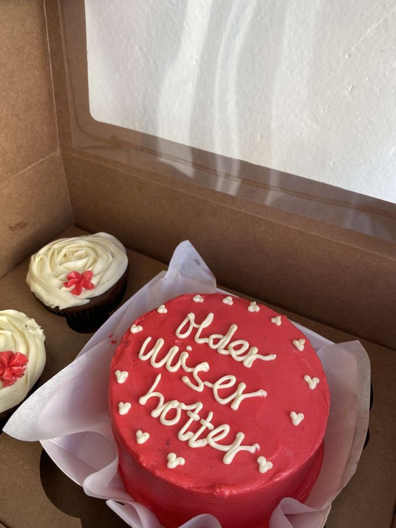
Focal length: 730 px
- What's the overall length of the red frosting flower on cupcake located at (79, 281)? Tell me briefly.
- Tip to tip, the red frosting flower on cupcake located at (79, 281) measures about 21 millimetres.
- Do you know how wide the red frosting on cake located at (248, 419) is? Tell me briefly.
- The real width of the red frosting on cake located at (248, 419) is roughly 122 millimetres.
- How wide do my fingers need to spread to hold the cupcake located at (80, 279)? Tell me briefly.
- The width across the cupcake located at (80, 279) works out to 68 millimetres.
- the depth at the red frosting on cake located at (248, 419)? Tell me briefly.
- The red frosting on cake located at (248, 419) appears at a camera distance of 406 millimetres.
